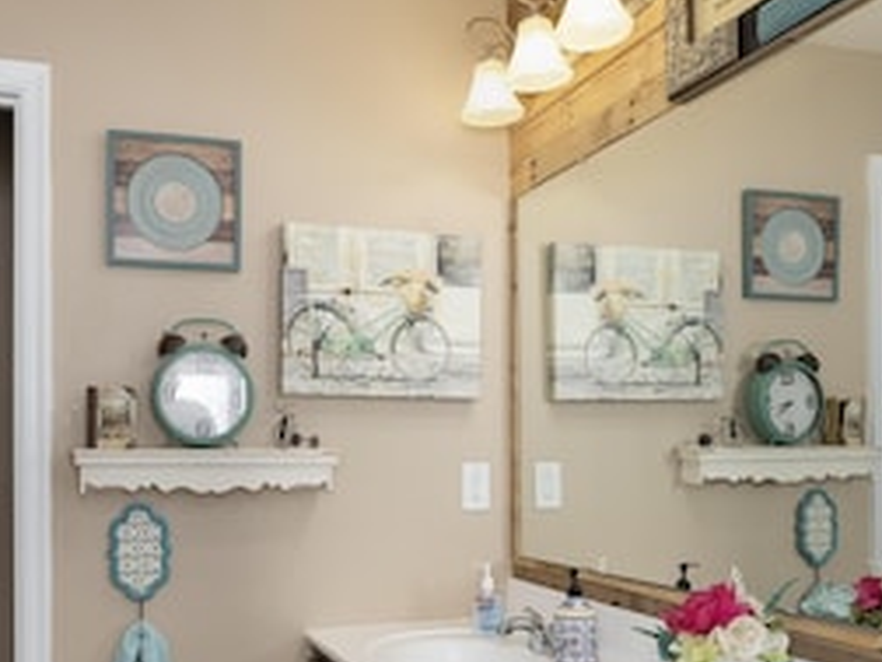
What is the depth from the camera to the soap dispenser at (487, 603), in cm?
239.6
